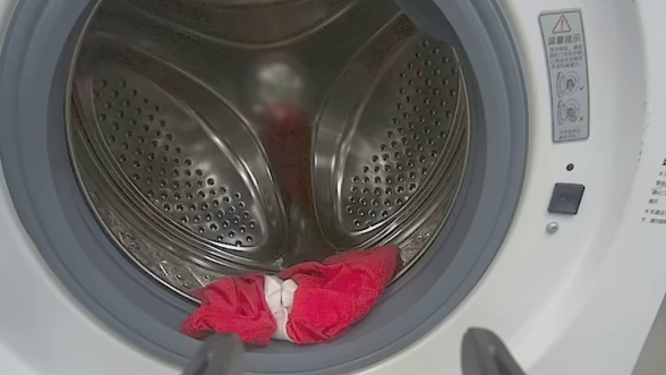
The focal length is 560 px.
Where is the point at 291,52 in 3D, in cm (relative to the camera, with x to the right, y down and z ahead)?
(-4.8, -15.5, 69.3)

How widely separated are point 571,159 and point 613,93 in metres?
0.047

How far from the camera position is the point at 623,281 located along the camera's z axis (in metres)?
0.392

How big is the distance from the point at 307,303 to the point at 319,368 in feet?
0.177

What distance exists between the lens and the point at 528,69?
0.359 metres

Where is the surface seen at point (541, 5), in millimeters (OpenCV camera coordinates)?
(125, -107, 348)

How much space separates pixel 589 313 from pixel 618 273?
0.036 m

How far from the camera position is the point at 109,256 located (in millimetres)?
411

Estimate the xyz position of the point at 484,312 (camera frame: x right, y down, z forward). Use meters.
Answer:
(0.117, 0.095, 0.412)

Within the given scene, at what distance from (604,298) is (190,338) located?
1.014 feet

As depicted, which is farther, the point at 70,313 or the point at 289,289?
the point at 289,289

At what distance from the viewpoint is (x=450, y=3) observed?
1.117 ft

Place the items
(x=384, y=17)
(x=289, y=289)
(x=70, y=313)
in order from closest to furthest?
(x=70, y=313), (x=289, y=289), (x=384, y=17)

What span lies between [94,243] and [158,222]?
13.63 inches

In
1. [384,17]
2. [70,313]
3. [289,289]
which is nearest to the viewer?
[70,313]

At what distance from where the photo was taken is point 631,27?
1.125 ft

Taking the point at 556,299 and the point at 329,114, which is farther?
the point at 329,114

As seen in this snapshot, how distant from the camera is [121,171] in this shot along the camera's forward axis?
0.724 metres

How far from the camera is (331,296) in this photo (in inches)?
17.31

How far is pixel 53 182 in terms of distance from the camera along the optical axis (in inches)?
14.10

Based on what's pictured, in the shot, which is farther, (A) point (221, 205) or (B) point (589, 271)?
(A) point (221, 205)

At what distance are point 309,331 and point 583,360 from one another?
8.63 inches

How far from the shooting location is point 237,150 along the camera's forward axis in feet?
2.361
